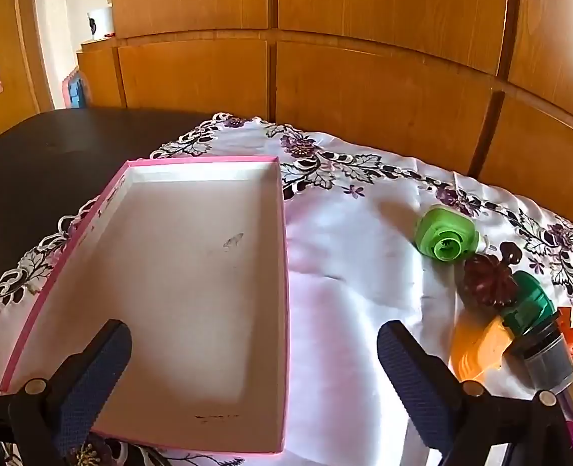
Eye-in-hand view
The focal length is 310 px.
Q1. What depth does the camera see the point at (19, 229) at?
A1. 28.0 centimeters.

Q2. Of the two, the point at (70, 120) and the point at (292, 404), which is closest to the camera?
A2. The point at (292, 404).

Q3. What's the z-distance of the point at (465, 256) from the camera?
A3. 26.7 centimeters.

